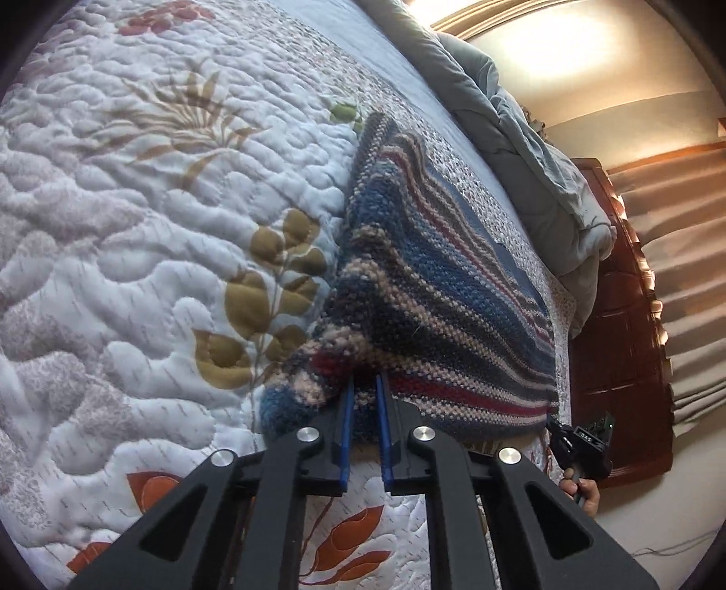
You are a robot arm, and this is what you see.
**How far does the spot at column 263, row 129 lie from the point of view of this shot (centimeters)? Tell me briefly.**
About 12.9 cm from the camera.

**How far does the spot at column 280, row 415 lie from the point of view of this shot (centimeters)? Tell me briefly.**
About 9.1 cm from the camera.

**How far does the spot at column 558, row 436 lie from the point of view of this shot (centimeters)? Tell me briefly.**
About 33.7 cm from the camera.

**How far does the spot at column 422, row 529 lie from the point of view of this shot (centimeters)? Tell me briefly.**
About 13.0 cm from the camera.

